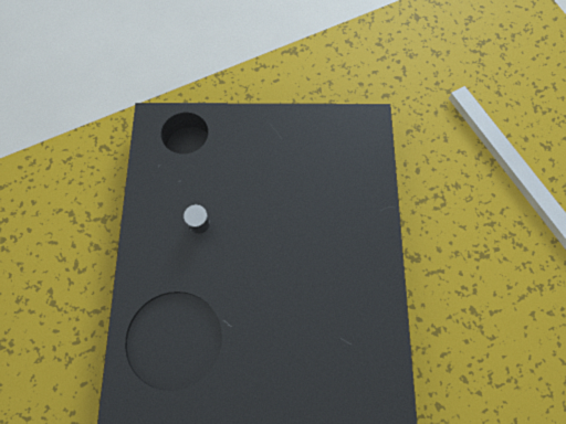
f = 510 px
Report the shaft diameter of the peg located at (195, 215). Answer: About 1.3 cm.
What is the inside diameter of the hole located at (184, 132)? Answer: About 3.1 cm.
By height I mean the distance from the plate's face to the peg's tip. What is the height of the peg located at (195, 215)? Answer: About 1.5 cm.
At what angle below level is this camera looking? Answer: About 70°.
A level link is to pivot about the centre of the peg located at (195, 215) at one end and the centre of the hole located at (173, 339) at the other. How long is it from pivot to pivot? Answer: About 7.0 cm.
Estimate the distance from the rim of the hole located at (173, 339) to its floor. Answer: About 0.4 cm.
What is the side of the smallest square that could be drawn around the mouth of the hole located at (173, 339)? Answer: About 5.5 cm.
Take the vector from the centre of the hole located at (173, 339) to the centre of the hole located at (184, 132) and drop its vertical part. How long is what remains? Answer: About 13.2 cm.
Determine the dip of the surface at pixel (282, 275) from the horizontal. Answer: About 0°.
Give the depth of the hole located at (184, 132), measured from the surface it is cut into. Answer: About 1.9 cm.
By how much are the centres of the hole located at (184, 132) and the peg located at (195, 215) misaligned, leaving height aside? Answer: About 6.4 cm.
